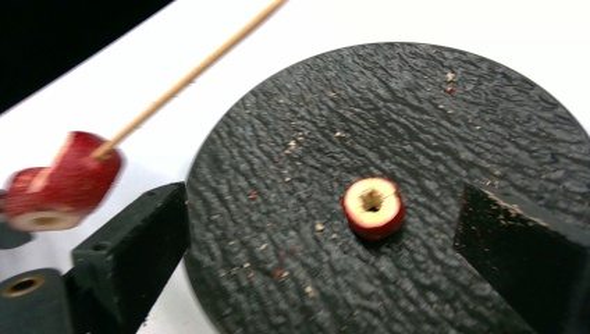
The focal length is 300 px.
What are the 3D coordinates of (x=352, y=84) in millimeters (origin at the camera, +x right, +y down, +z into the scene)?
(41, -58, 209)

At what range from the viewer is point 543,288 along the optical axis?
65 millimetres

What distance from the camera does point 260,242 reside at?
6.49 inches

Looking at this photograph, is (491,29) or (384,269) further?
(491,29)

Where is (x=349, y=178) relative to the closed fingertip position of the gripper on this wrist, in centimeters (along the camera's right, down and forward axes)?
(2.3, -0.2, 6.1)

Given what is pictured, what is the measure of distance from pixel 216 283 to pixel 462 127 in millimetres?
155

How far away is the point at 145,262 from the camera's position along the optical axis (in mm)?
69

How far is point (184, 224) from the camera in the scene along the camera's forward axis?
8.8 centimetres

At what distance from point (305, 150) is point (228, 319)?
0.343 ft

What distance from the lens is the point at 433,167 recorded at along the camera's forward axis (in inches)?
6.33

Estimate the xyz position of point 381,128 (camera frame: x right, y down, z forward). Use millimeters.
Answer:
(54, -24, 186)

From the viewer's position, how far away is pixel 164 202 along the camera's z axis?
0.260 ft

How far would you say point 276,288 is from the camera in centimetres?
14.6

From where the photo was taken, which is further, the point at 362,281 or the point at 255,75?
the point at 255,75

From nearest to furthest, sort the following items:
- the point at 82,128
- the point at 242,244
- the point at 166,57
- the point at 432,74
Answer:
the point at 242,244, the point at 432,74, the point at 82,128, the point at 166,57

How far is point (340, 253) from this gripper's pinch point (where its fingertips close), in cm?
5.3

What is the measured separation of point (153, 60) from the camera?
35.1 cm

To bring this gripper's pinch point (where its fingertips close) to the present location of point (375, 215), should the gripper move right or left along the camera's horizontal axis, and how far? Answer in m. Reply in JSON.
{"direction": "right", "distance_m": 0.028}

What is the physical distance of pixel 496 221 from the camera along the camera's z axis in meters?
0.076

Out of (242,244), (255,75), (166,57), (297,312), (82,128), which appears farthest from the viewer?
(166,57)

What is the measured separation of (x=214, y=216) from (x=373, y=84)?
0.440 feet

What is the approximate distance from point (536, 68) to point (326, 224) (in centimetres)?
16.9

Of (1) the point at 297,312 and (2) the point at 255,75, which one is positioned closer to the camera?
(1) the point at 297,312

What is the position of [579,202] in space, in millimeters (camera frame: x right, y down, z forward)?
(117, 14, 122)

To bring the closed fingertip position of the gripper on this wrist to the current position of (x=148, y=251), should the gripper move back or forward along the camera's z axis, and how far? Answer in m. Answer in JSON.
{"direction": "back", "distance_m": 0.042}

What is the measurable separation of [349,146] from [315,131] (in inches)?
1.08

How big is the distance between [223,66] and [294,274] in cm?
22.8
